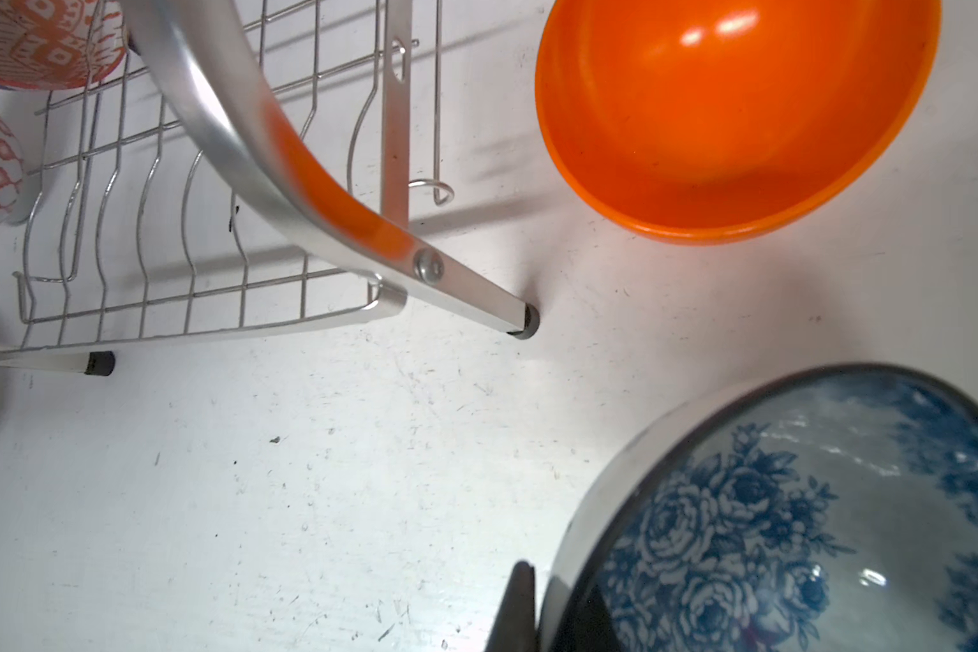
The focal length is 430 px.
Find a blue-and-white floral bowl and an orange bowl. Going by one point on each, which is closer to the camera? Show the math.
Blue-and-white floral bowl: at (816, 567), depth ≈ 12.0 cm
Orange bowl: at (730, 80), depth ≈ 16.2 cm
Depths: 12.0 < 16.2
Answer: blue-and-white floral bowl
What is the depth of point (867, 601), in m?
0.11
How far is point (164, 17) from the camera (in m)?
0.07
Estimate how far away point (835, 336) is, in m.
0.16
